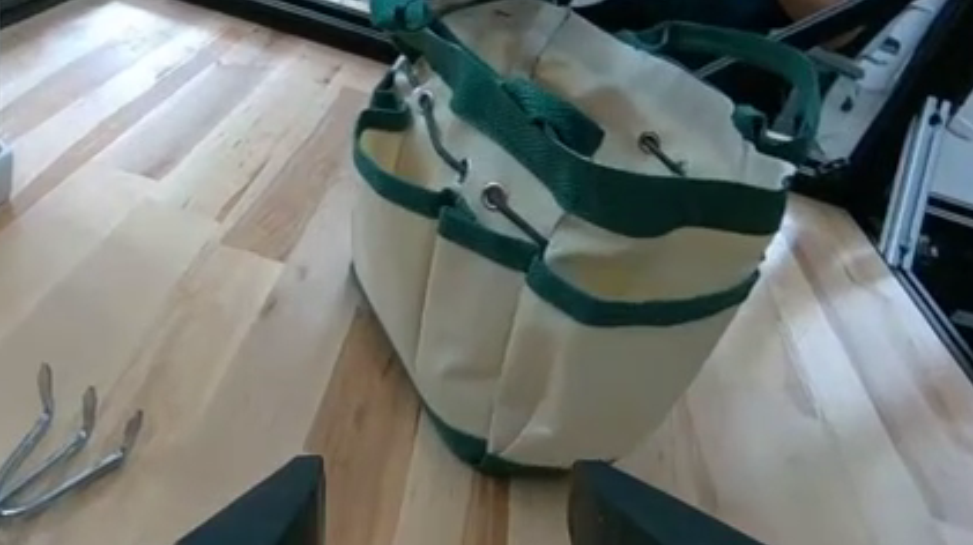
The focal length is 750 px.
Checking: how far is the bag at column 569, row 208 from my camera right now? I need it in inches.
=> 9.3 inches.
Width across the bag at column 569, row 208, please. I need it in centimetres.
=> 15.8 centimetres.
